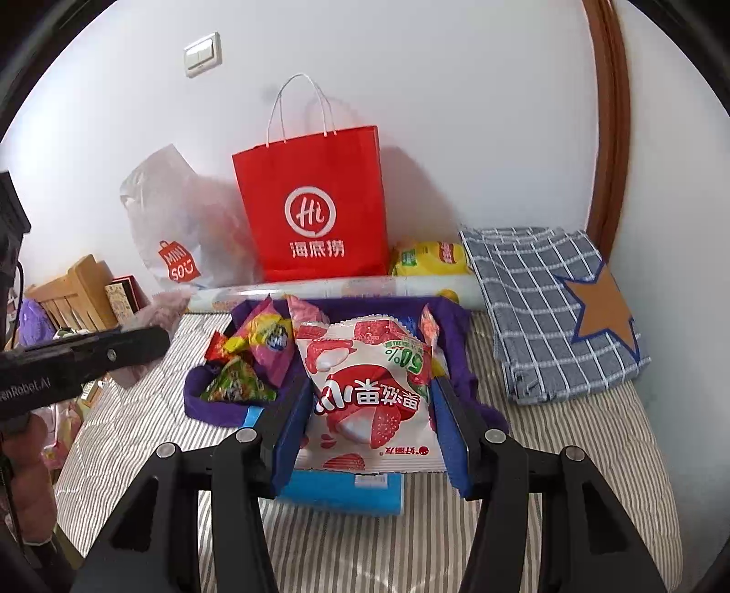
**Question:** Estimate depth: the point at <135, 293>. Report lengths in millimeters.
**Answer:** 681 millimeters

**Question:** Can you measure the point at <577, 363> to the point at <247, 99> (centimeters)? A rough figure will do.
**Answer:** 69 centimeters

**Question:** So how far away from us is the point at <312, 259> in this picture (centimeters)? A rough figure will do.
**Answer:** 46 centimeters

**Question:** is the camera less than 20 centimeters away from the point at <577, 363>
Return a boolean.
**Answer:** False

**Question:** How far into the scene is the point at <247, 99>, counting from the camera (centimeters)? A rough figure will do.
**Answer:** 38 centimeters

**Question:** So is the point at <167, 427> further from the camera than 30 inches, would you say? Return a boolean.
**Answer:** False

